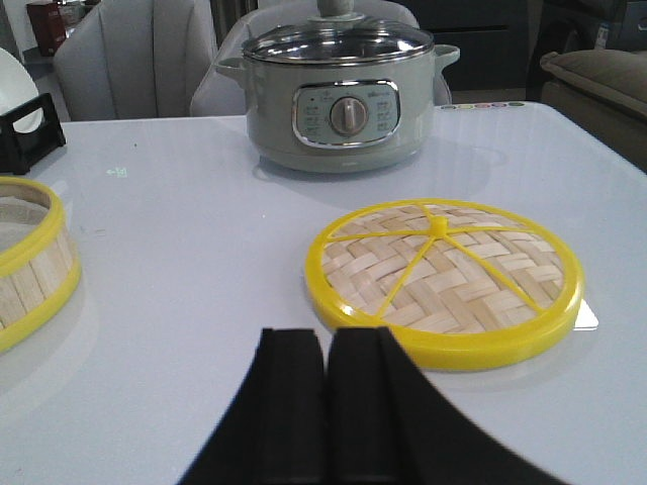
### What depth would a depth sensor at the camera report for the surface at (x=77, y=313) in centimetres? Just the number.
40.2

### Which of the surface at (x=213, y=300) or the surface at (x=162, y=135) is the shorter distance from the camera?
surface at (x=213, y=300)

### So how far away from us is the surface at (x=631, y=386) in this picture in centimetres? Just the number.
31.4

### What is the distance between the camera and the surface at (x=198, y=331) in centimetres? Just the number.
37.6

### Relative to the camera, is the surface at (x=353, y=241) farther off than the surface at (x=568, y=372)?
Yep

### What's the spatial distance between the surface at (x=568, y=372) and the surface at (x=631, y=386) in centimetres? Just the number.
3.6

